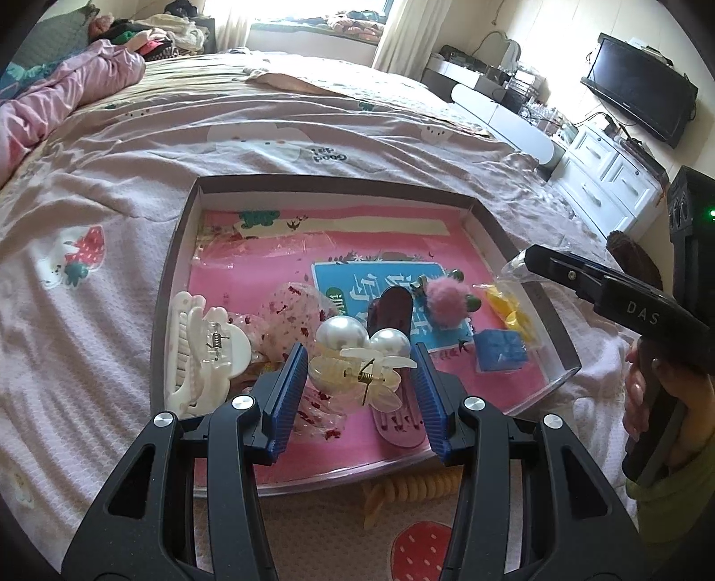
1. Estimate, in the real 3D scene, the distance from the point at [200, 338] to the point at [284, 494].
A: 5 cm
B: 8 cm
B
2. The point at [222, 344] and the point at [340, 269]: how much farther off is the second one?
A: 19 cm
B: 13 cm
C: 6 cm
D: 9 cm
D
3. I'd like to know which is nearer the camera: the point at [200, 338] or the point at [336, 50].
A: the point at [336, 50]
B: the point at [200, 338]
B
